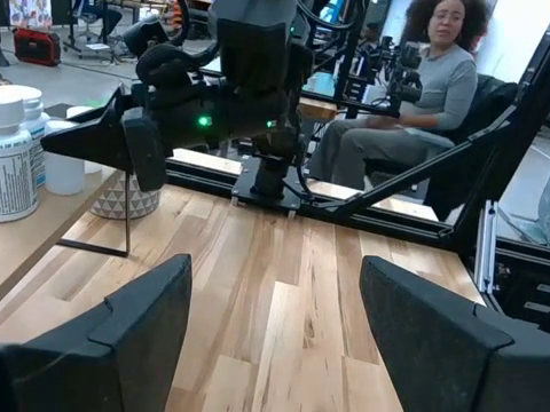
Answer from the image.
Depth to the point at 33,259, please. approx. 25.7 cm
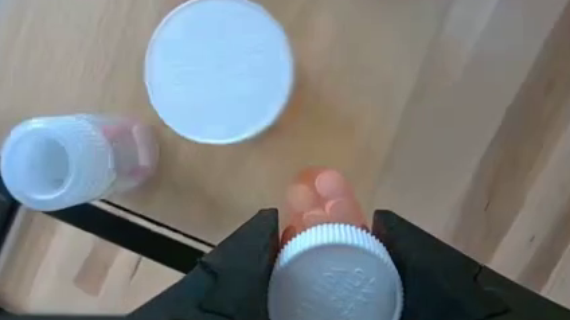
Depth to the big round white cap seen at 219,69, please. approx. 12.8 cm
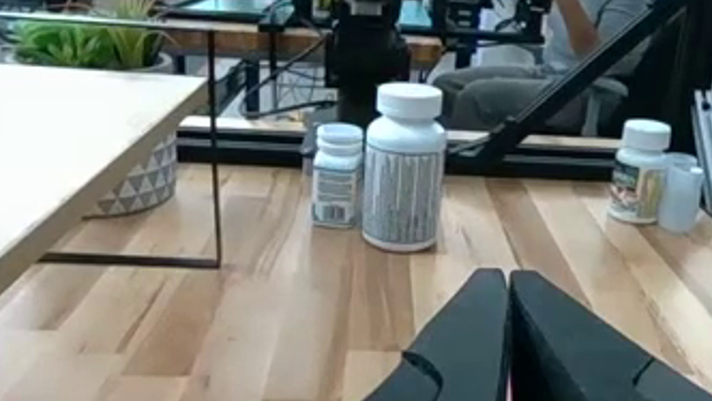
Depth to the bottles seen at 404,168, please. approx. 56.7 cm
